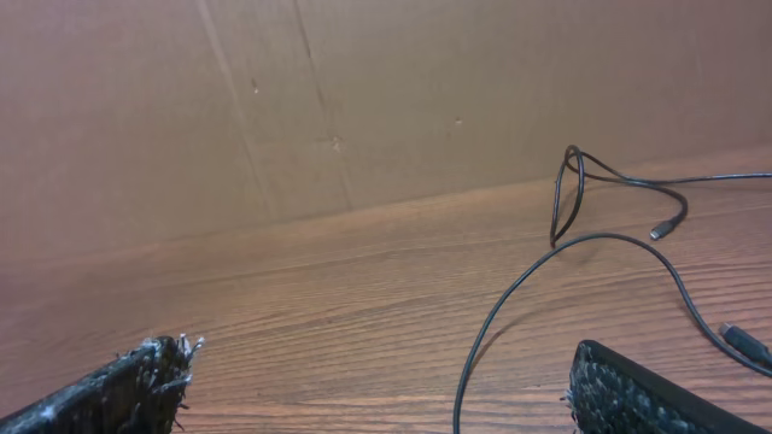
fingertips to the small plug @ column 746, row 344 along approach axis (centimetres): 14
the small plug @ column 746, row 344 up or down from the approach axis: down
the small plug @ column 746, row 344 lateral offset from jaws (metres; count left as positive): -0.25
